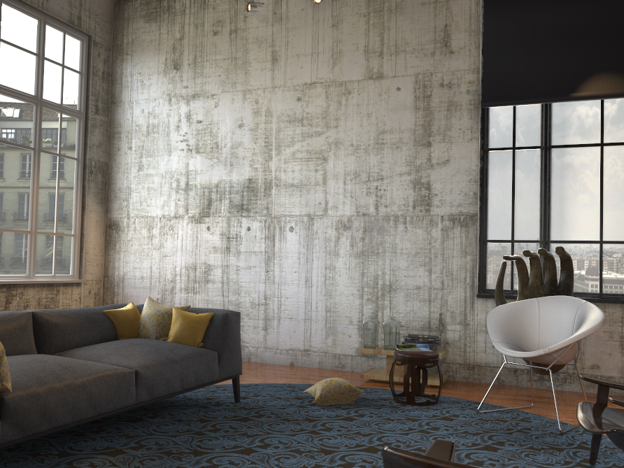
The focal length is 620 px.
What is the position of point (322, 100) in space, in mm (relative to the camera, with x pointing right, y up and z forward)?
(126, 1657, 7718)

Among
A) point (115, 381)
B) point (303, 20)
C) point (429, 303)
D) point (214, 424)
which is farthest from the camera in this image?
point (303, 20)

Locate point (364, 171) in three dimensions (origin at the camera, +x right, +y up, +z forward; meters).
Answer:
(0.63, 0.76, 7.46)

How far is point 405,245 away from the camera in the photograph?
23.7 ft

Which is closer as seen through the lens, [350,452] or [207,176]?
[350,452]

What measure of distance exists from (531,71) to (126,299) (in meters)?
5.95

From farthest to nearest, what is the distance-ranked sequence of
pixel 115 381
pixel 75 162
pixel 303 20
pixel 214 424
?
pixel 75 162
pixel 303 20
pixel 214 424
pixel 115 381

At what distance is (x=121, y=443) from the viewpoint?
4183 millimetres

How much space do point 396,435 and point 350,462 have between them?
77 cm

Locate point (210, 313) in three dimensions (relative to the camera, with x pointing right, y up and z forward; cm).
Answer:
(-87, -68, 531)

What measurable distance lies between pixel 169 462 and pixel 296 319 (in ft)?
13.0

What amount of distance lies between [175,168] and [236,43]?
6.09 feet

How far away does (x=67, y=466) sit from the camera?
3673 mm

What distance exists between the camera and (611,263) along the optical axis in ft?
21.3

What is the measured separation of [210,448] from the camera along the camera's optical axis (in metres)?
4.12

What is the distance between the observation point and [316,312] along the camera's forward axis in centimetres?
758

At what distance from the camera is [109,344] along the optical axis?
4740 mm

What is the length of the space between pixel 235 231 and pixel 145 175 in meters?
1.64

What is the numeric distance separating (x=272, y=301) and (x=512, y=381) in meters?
2.98

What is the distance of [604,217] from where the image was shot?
6.55m

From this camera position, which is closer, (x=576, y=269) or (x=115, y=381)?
(x=115, y=381)

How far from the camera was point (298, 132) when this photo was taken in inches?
308

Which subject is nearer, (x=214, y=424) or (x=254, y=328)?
(x=214, y=424)
